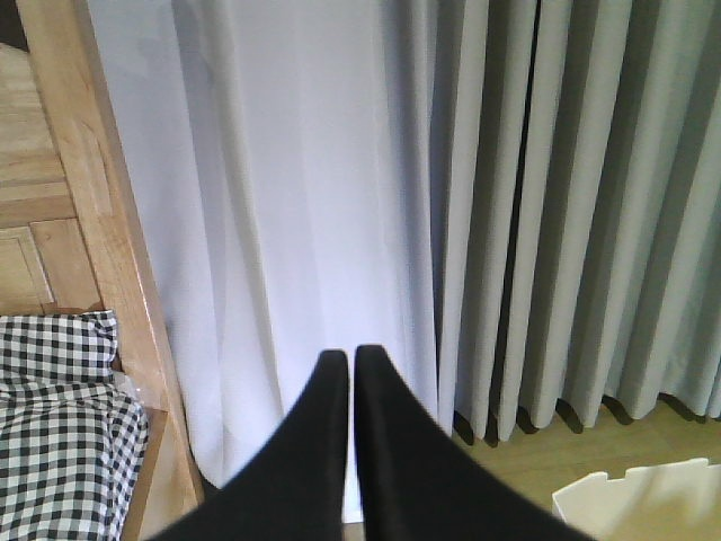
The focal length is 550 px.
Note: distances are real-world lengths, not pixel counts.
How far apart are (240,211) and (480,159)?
1.538 feet

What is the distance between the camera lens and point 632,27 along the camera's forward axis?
0.974m

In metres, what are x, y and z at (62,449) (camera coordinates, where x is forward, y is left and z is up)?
(0.644, 0.328, -0.231)

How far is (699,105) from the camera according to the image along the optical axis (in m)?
1.034

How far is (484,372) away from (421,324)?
20.9 centimetres

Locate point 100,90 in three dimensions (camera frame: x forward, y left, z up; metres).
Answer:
(0.706, 0.311, 0.197)

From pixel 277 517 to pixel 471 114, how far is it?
950mm

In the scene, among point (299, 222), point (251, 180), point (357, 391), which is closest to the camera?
point (357, 391)

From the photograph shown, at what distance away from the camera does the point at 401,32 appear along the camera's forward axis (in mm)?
881

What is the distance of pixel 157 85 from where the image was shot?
0.821 m

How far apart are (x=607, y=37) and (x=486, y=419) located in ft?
2.694

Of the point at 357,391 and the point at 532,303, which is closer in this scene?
the point at 357,391

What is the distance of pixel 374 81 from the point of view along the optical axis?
0.827 m

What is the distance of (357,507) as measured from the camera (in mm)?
1075

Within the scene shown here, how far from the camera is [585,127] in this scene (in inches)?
39.24

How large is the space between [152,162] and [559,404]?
43.97 inches

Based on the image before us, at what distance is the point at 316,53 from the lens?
0.807 m

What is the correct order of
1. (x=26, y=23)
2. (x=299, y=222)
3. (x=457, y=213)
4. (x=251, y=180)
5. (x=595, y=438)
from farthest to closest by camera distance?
(x=595, y=438) → (x=457, y=213) → (x=299, y=222) → (x=251, y=180) → (x=26, y=23)

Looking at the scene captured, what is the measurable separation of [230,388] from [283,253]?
0.869ft

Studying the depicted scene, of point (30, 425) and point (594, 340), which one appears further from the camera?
point (594, 340)

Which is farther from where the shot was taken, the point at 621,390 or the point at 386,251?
the point at 621,390

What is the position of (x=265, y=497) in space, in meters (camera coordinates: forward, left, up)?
(0.067, 0.010, -0.030)

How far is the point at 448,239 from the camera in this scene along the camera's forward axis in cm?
104.1
